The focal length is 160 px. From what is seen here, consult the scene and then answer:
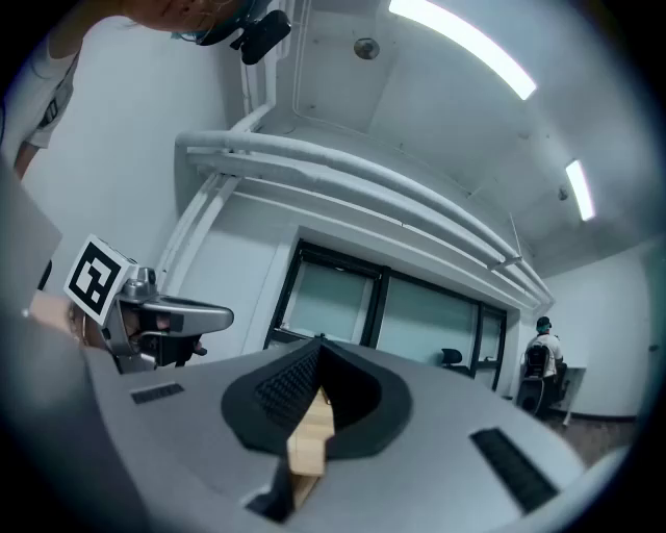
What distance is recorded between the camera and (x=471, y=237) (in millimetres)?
1083

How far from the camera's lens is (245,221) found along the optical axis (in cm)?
117.1

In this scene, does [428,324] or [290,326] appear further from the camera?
[428,324]

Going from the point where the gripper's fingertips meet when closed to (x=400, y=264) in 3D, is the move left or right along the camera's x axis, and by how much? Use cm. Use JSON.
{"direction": "right", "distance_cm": 67.7}

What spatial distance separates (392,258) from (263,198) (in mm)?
1253

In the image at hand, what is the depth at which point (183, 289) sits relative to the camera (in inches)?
37.10

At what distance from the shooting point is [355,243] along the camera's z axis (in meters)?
1.255

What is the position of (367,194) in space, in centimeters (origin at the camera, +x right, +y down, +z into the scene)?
(26.6, -48.9, 100.0)

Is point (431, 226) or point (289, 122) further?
point (289, 122)

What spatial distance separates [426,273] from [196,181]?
2.387m

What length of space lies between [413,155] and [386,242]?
1.333 metres

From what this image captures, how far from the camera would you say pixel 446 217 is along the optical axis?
0.931 metres

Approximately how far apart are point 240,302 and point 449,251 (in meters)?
1.860

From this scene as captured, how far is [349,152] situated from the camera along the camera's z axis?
4.522ft

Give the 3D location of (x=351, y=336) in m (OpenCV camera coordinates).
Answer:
(0.208, 0.663, 1.380)

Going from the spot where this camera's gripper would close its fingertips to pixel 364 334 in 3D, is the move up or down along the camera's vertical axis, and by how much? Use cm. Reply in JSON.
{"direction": "down", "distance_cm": 59.2}

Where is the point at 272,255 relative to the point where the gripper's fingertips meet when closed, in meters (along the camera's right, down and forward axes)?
(-0.415, -0.128, 1.022)

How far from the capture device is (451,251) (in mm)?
1304

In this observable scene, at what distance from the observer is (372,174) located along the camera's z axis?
83.0 cm

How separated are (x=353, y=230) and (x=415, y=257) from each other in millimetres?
626

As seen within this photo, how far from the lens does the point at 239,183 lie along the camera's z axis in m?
1.180

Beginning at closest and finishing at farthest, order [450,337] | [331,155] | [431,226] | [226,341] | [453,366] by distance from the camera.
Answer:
[331,155] < [226,341] < [431,226] < [453,366] < [450,337]

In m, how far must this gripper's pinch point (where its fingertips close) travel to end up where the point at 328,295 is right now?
1.367

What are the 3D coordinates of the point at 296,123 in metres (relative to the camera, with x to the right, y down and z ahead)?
(-0.370, -1.611, 1.395)

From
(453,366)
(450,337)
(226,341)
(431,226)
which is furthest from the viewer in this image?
(450,337)

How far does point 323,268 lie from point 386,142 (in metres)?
1.696

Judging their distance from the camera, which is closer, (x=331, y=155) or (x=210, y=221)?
(x=331, y=155)
